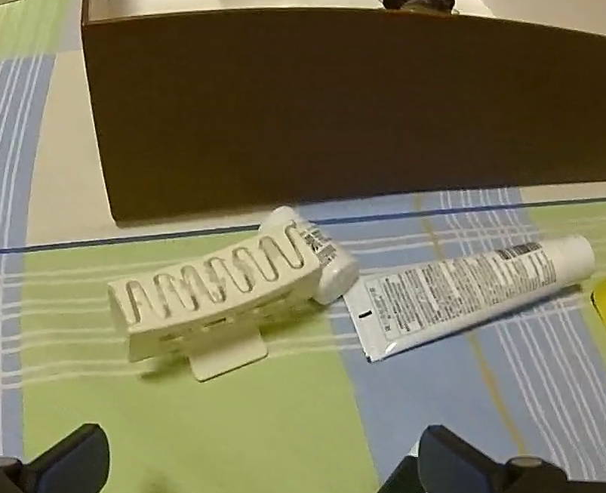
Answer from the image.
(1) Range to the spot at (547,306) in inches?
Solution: 11.4
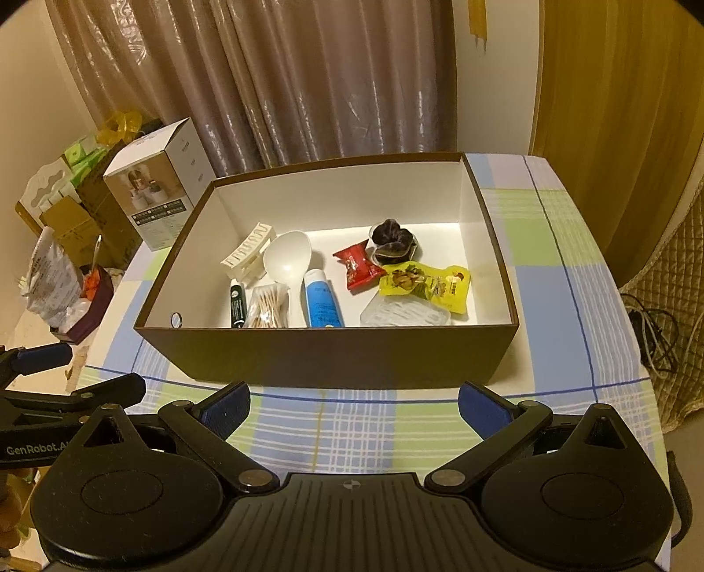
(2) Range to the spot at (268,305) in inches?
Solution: 15.1
